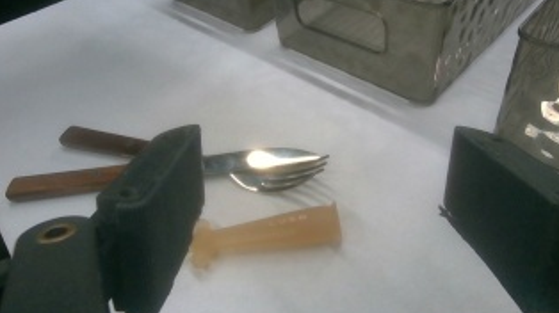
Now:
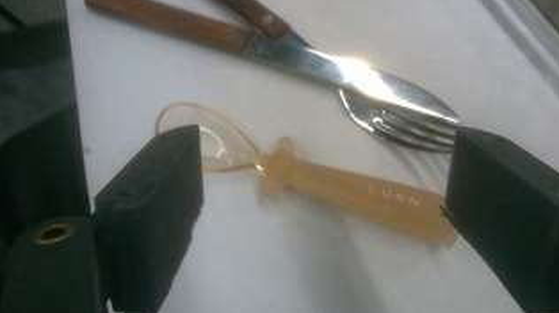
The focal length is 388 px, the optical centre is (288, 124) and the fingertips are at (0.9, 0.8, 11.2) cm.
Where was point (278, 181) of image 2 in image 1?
[205, 251]
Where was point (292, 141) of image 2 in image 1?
[206, 220]
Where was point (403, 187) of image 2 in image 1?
[292, 212]
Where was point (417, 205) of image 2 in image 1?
[306, 218]
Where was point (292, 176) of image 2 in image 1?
[215, 242]
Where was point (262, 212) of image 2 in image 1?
[202, 283]
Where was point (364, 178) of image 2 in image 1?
[264, 220]
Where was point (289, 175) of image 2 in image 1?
[212, 242]
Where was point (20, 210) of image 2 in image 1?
out of view
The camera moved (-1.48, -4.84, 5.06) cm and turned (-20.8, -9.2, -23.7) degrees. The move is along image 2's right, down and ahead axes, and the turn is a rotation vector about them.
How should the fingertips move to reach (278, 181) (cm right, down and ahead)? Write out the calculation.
Match in image 1: (205, 251)
Lens distortion: small
Corrected for the turn = (205, 251) rotated by (20.8, 9.2, 23.7) degrees = (256, 80)
Disparity in y = 80 - 181 = -101 px
Pixels from centre = 80 - 124 = -44 px
Depth = (focal length * move down - pixels from centre * move ahead) / disparity = (388 * (-4.84) - (-44) * 5.06) / (-101) = (-1877.92 - (-222.64)) / (-101) = -1655.28 / (-101) = 16.4 cm
Right of the camera = (x - centre x) * depth / focal length = (278 - 288) * 16.4 / 388 = -0.4 cm
Down from the camera = (y - centre y) * depth / focal length = (181 - 124) * 16.4 / 388 = 2.4 cm
Offset = (right, down, depth) - fingertips = (-0.4, 2.4, 16.4) - (0.9, 0.8, 11.2) = (-1.3, 1.6, 5.2) cm
Between the fingers? no
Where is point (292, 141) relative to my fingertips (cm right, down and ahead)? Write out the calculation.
Match in image 1: (206, 220)
Lens distortion: small
Corrected for the turn = (206, 220) rotated by (20.8, 9.2, 23.7) degrees = (267, 53)
Disparity in y = 53 - 141 = -88 px
Pixels from centre = 53 - 124 = -71 px
Depth = (focal length * move down - pixels from centre * move ahead) / disparity = (388 * (-4.84) - (-71) * 5.06) / (-88) = (-1877.92 - (-359.26)) / (-88) = -1518.66 / (-88) = 17.3 cm
Right of the camera = (x - centre x) * depth / focal length = (292 - 288) * 17.3 / 388 = 0.2 cm
Down from the camera = (y - centre y) * depth / focal length = (141 - 124) * 17.3 / 388 = 0.8 cm
Offset = (right, down, depth) - fingertips = (0.2, 0.8, 17.3) - (0.9, 0.8, 11.2) = (-0.7, 0.0, 6.1) cm
Between the fingers? no
